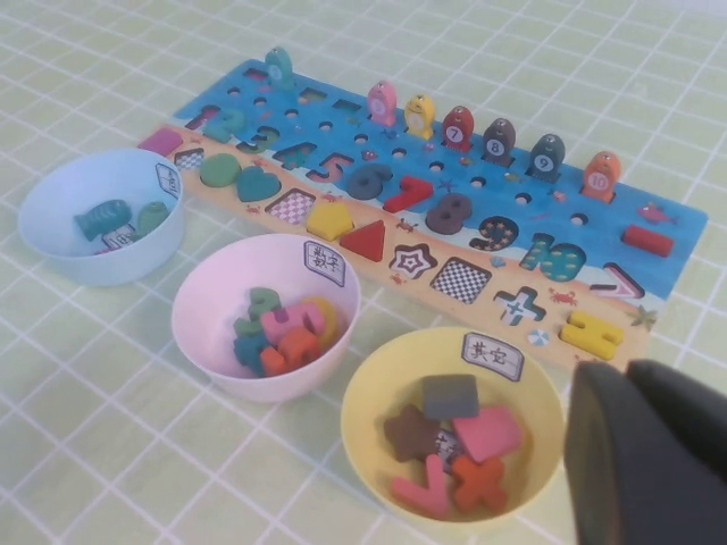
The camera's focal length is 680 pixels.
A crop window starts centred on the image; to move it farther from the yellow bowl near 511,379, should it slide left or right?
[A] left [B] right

A

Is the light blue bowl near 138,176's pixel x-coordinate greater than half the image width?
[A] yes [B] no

B

